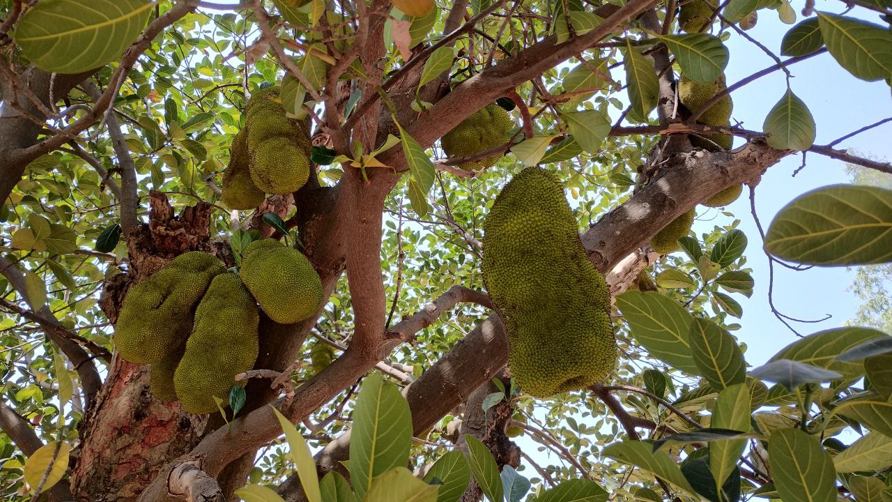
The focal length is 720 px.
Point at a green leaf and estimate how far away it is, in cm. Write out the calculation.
Position in the image: (378, 432)
Edge pixels: (360, 499), (386, 381)
Size in pixels = sqrt((386 - 360)^2 + (499 - 381)^2) = 121 px
Real size ≈ 13.3 cm
Distance = focal length * real size / size in pixels = 720 * 13.3 / 121 = 79.1 cm
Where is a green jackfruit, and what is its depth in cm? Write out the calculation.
Position in the image: (547, 288)
Edge pixels: (518, 174), (572, 388)
Size in pixels = sqrt((572 - 518)^2 + (388 - 174)^2) = 221 px
Real size ≈ 37.0 cm
Distance = focal length * real size / size in pixels = 720 * 37.0 / 221 = 120.5 cm
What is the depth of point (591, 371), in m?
1.103
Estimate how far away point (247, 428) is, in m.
1.446
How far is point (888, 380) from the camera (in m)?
0.732
